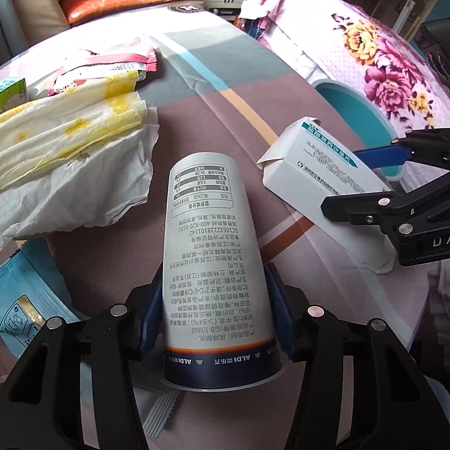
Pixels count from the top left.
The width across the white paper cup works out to 4 cm.
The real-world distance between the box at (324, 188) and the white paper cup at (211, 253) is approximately 10 cm.
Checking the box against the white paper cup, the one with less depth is the white paper cup.
